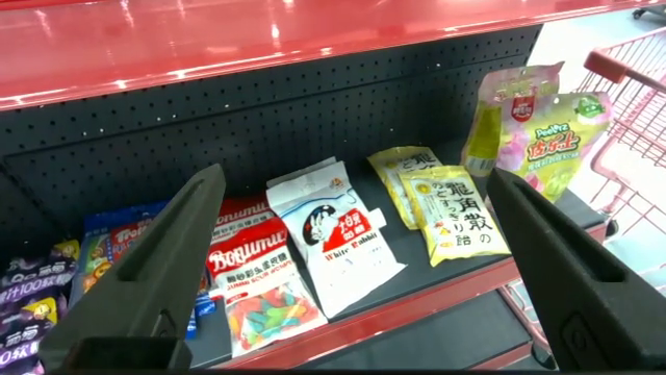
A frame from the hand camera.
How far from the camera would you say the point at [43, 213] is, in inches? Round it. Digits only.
20
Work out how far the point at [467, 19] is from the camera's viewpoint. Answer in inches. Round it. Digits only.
7
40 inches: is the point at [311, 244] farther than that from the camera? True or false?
False.
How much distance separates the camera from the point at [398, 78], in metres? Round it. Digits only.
0.59
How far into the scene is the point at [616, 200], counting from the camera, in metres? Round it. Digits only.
1.00
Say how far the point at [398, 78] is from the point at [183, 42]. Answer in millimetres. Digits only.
498
